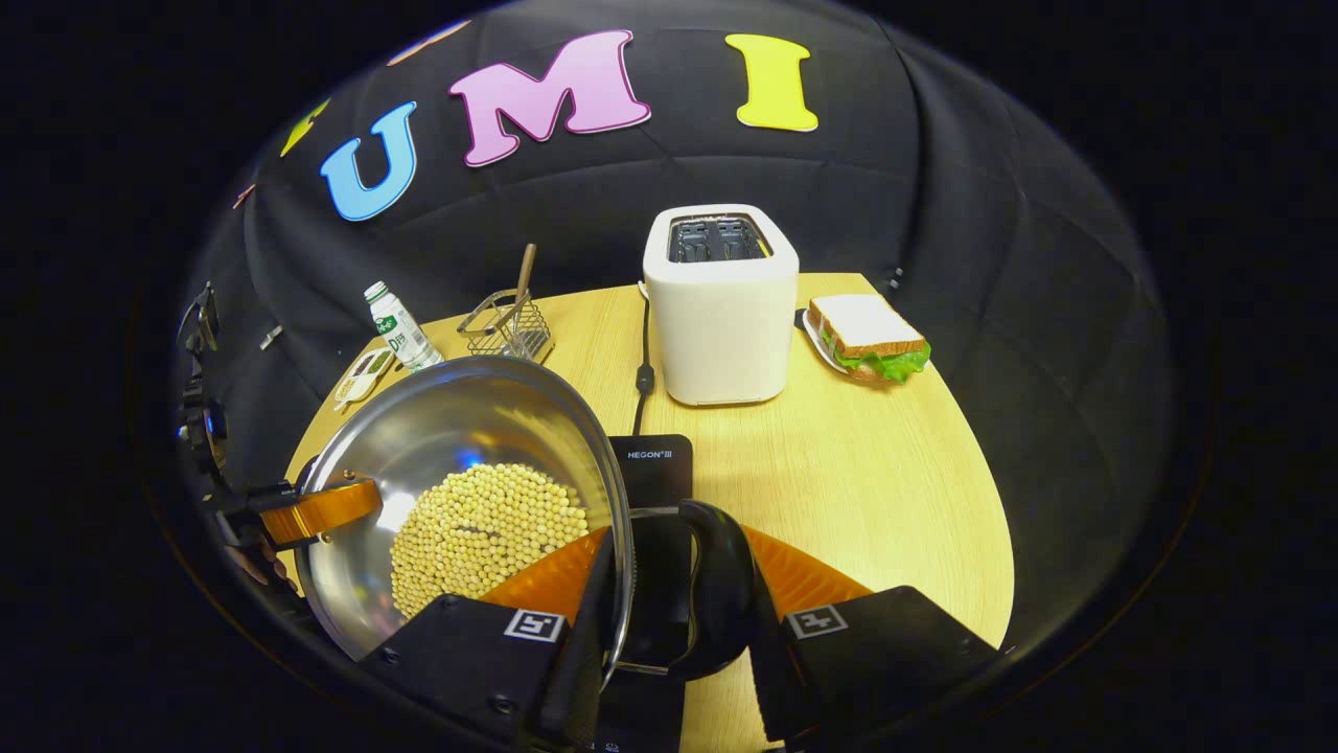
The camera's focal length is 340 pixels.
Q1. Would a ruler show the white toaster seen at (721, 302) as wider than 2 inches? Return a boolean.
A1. True

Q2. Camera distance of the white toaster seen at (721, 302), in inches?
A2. Its depth is about 9.1 inches.

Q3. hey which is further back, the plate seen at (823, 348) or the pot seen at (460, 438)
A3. The more distant is the plate.

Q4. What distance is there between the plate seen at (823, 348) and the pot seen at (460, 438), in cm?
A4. approx 35.8 centimeters

